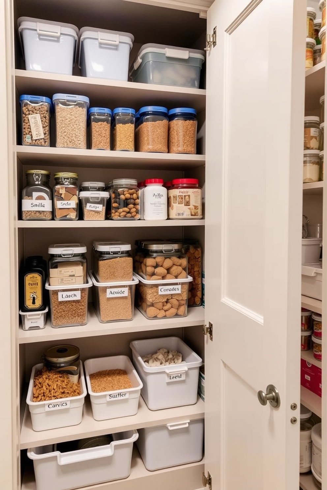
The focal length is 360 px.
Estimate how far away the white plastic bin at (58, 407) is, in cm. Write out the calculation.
Edges: (41, 363), (41, 431)
Actual span: about 26.0 cm
Span in the image = 431 - 363 = 68 px
Distance from the camera = focal length * actual span / span in the image = 360 * 26.0 / 68 = 137.6 cm
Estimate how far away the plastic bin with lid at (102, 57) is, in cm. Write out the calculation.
Edges: (79, 47), (132, 47)
Actual span: about 20.7 cm
Span in the image = 132 - 79 = 53 px
Distance from the camera = focal length * actual span / span in the image = 360 * 20.7 / 53 = 140.6 cm
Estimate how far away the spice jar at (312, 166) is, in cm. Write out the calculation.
Edges: (311, 149), (311, 182)
Actual span: about 10.7 cm
Span in the image = 182 - 149 = 33 px
Distance from the camera = focal length * actual span / span in the image = 360 * 10.7 / 33 = 116.7 cm
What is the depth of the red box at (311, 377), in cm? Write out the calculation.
Edges: (301, 358), (321, 397)
Actual span: about 15.1 cm
Span in the image = sqrt((321 - 301)^2 + (397 - 358)^2) = 44 px
Distance from the camera = focal length * actual span / span in the image = 360 * 15.1 / 44 = 123.5 cm
